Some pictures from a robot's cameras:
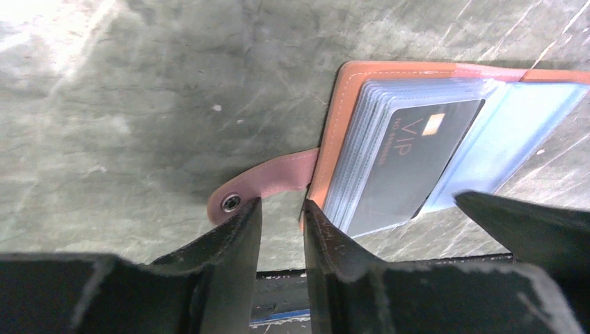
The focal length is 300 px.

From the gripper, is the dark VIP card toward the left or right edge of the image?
Right.
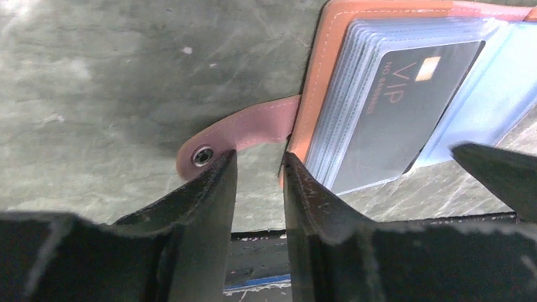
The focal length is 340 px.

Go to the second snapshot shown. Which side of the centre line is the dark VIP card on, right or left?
Right.
